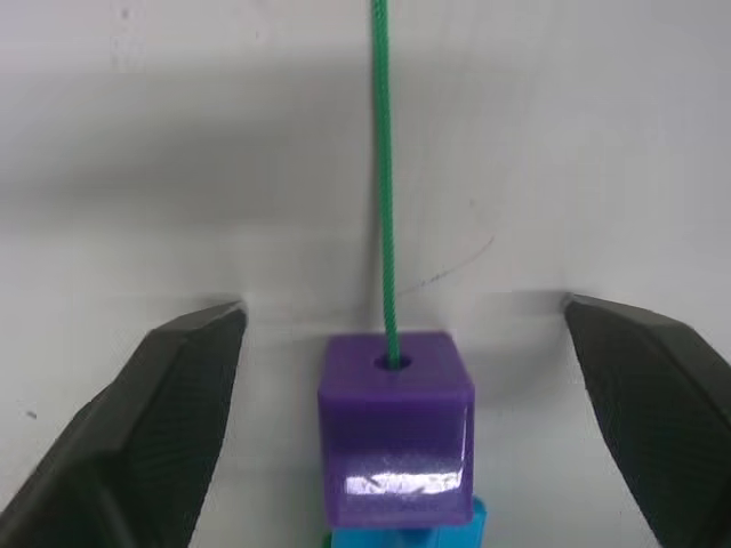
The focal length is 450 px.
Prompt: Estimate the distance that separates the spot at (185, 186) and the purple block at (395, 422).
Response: 6.4 centimeters

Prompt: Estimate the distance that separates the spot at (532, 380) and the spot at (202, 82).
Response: 9.7 centimeters

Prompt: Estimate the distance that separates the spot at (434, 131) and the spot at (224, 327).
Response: 5.7 centimeters

